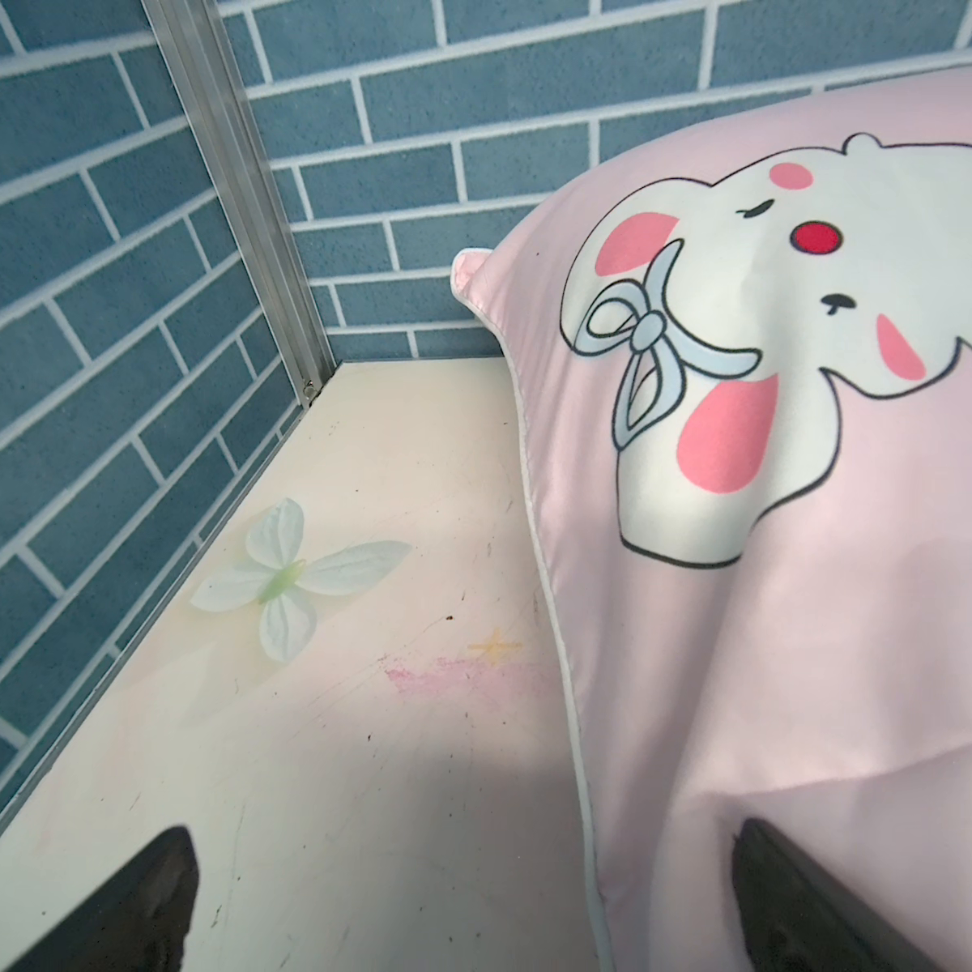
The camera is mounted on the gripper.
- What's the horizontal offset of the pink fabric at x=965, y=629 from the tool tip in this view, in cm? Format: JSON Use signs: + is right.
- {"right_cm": 8.2}
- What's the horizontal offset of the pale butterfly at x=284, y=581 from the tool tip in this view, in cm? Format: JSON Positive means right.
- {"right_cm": -10.4}
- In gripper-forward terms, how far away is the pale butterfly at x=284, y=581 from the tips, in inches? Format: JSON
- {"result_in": 7.7}
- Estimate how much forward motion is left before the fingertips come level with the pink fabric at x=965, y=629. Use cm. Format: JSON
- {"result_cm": 0.9}
